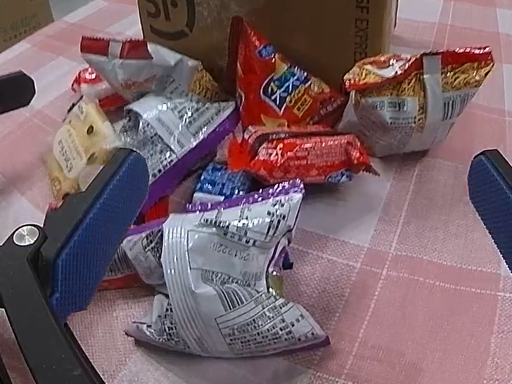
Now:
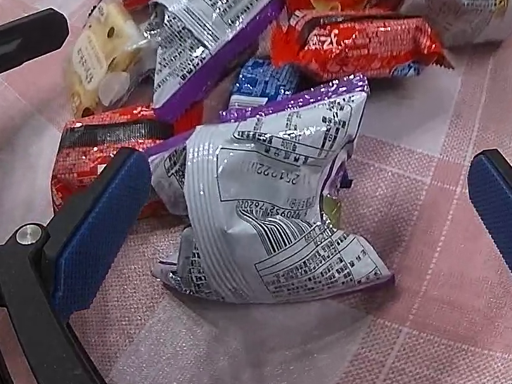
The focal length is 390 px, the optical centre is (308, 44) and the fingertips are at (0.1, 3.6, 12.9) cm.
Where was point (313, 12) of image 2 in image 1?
[263, 128]
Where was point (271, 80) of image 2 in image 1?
[227, 182]
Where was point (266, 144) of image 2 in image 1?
[224, 229]
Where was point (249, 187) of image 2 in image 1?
[211, 260]
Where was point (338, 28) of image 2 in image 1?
[283, 143]
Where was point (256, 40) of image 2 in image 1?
[215, 148]
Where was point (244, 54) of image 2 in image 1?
[205, 159]
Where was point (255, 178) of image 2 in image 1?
[215, 254]
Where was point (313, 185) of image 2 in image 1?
[260, 263]
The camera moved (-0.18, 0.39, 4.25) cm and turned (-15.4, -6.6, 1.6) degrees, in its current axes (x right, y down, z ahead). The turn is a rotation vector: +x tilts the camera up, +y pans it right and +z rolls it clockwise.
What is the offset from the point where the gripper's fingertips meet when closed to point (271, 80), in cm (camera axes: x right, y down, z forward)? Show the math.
Same point in image 1: (227, 182)
Lens distortion: small
Corrected for the turn = (227, 182) rotated by (15.4, 6.6, -1.6) degrees = (279, 72)
Parallax in x = 279 − 271 = 8 px, too small to triangulate
Depth by eye ≈ 17.5 cm
Right of the camera = (x − centre x) × depth / focal length = (271 − 308) × 17.5 / 390 = -1.7 cm
Down from the camera = (y − centre y) × depth / focal length = (80 − 44) × 17.5 / 390 = 1.6 cm
Offset = (right, down, depth) − fingertips = (-1.7, 1.6, 17.5) − (0.1, 3.6, 12.9) = (-1.8, -2.0, 4.6) cm
Would closing now pinch that exact spot? no
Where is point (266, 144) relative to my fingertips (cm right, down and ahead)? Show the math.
Same point in image 1: (224, 229)
Lens distortion: too large to triangulate
Depth by eye ≈ 11.8 cm
Right of the camera = (x − centre x) × depth / focal length = (266 − 308) × 11.8 / 390 = -1.3 cm
Down from the camera = (y − centre y) × depth / focal length = (144 − 44) × 11.8 / 390 = 3.0 cm
Offset = (right, down, depth) − fingertips = (-1.3, 3.0, 11.8) − (0.1, 3.6, 12.9) = (-1.4, -0.6, -1.1) cm
Would closing now pinch that exact spot? yes
